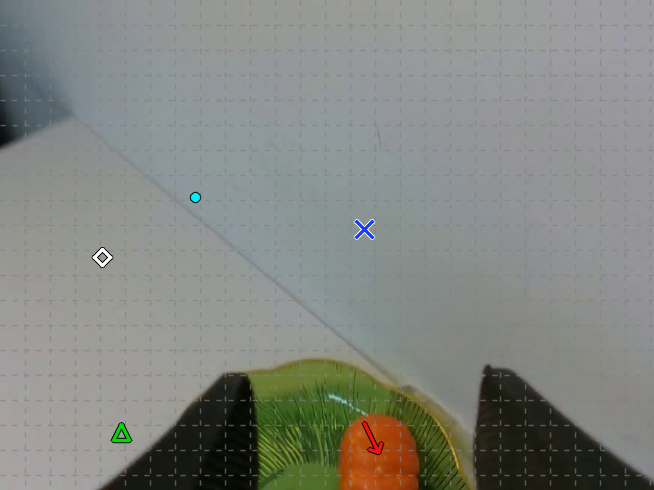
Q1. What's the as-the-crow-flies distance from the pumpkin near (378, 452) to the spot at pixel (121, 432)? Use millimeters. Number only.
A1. 190

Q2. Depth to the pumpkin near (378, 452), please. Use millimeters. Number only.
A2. 413

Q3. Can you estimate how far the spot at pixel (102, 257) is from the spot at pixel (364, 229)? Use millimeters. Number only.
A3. 265

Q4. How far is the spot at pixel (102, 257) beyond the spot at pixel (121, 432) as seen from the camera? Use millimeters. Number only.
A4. 97

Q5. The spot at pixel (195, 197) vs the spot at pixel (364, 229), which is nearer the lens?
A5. spot at pixel (364, 229)

